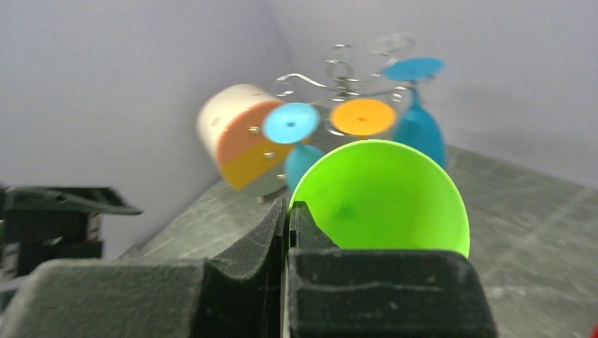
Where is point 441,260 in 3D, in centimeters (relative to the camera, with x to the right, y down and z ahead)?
(1.5, 1.0, 3.3)

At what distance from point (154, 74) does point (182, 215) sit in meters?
0.390

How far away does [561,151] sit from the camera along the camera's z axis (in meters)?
0.555

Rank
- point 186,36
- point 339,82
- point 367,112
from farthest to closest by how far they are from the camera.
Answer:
1. point 186,36
2. point 339,82
3. point 367,112

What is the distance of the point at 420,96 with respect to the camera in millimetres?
710

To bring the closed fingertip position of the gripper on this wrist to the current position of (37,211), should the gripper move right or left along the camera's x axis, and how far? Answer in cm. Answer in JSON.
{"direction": "left", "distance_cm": 28.6}

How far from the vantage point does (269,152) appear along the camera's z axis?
0.717 meters

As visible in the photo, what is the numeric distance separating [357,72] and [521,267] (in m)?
0.564

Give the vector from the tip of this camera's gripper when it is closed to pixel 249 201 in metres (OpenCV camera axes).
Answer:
(-0.143, 0.074, 0.678)

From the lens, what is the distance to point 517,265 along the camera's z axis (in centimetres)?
51.0

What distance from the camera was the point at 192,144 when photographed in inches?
34.10

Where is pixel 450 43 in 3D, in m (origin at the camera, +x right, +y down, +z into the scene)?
(0.276, -0.235, 0.575)

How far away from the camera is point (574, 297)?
17.93 inches

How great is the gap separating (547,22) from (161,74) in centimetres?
77.3

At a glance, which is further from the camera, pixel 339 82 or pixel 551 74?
pixel 551 74

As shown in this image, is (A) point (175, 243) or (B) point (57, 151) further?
(A) point (175, 243)

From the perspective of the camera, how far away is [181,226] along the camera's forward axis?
0.852 m

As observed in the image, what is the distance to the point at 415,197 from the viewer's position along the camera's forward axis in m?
0.163

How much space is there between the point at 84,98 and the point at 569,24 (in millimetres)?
887

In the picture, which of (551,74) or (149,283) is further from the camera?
(551,74)

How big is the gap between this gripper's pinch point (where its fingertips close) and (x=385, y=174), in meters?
0.054

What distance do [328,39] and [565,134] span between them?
22.04 inches

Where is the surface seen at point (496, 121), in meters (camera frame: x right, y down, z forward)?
(0.386, -0.093, 0.612)

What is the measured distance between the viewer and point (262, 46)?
91.2 centimetres

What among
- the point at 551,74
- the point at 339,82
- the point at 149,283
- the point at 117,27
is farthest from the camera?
the point at 117,27

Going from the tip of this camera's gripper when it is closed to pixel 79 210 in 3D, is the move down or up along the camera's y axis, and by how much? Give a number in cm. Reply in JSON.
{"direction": "down", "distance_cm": 2.9}

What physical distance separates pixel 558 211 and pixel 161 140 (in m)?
0.888
